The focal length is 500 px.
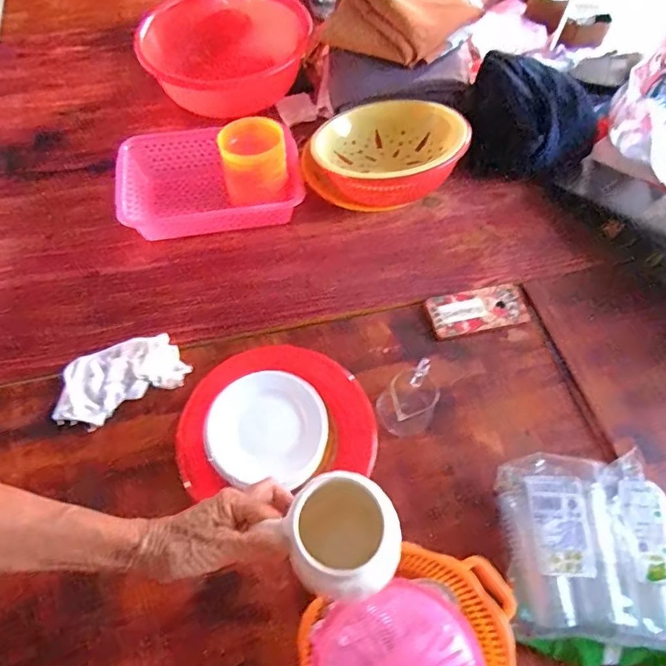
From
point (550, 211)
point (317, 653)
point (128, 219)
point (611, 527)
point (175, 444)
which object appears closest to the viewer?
point (317, 653)

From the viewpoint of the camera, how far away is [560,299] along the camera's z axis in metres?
0.835

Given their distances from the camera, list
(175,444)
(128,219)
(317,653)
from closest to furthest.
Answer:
(317,653) → (175,444) → (128,219)

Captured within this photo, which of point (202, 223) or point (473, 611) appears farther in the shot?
point (202, 223)

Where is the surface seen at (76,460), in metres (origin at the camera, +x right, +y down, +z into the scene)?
(-0.352, 0.174, 0.675)

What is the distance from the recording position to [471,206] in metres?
0.932

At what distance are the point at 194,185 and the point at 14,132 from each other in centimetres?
42.1

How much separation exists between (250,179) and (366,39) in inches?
15.09

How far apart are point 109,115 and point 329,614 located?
1037 millimetres

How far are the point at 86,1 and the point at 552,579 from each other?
159.7 centimetres

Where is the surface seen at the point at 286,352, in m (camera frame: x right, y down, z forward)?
(-0.068, 0.028, 0.732)

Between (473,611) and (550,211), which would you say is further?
(550,211)

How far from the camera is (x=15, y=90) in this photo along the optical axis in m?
1.062

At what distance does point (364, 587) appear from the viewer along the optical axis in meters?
0.359

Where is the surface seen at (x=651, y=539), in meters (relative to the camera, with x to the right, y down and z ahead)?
(0.366, 0.237, 0.599)

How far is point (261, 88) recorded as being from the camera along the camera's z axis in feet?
3.292

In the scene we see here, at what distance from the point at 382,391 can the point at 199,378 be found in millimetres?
270

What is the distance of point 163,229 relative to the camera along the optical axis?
0.823m

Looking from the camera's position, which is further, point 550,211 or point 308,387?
point 550,211

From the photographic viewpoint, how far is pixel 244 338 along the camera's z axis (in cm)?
78.5

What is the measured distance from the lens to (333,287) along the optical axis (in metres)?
0.830

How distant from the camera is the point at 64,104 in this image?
104.5 centimetres

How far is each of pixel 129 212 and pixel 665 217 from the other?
2.906 feet
